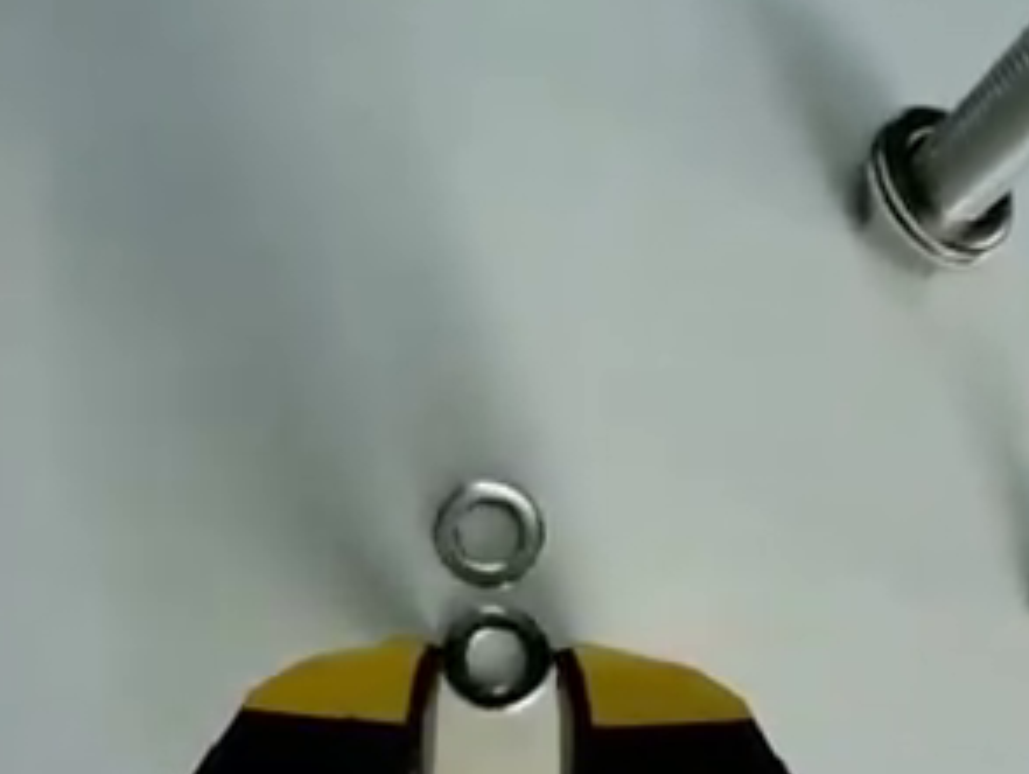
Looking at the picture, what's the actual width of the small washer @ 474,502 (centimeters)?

2.0 centimeters

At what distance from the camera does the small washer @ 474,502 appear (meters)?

0.134 meters

